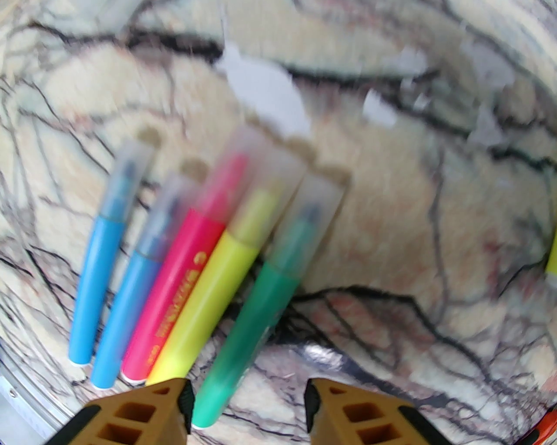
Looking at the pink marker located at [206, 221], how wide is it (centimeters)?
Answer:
1.5
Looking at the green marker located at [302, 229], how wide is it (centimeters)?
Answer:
1.4
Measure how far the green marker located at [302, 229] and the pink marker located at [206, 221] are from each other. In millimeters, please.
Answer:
35
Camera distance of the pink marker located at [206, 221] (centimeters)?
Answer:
10.6
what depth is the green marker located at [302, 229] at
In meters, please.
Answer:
0.103
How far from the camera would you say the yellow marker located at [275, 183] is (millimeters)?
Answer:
108
